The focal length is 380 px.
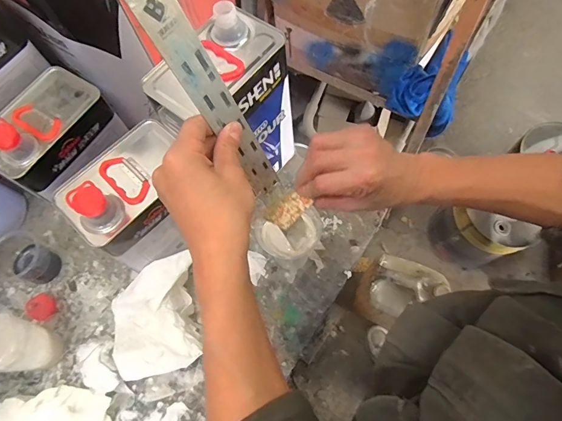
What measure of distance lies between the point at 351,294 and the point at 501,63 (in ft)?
4.297

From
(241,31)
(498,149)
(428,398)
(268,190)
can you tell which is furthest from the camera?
(498,149)

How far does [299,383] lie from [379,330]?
341 millimetres

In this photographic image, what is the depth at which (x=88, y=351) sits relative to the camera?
0.539 metres

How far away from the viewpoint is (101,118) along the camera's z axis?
22.30 inches

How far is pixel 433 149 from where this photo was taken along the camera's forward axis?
4.757 feet

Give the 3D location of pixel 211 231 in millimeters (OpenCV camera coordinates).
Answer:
(-50, 15, 273)

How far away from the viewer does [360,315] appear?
135.6 cm

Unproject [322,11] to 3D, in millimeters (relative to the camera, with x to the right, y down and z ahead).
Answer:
(82, -399, 752)

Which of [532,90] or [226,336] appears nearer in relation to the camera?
[226,336]

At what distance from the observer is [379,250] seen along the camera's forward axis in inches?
57.72

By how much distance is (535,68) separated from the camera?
1.752 m

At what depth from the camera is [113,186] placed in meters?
0.484

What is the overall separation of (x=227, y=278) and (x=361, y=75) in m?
0.733

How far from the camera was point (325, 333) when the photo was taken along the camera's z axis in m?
1.358

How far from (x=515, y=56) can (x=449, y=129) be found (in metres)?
0.562

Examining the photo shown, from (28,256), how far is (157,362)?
29.2 centimetres

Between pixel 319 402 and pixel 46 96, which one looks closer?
pixel 46 96

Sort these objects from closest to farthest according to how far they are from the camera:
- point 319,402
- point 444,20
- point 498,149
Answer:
point 444,20 < point 319,402 < point 498,149

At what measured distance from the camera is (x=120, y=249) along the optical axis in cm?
48.5

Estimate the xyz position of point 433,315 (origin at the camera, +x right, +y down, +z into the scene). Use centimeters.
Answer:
(17.5, 12.0, 42.7)

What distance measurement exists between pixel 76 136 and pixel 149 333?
11.84 inches

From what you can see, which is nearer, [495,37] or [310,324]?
[310,324]
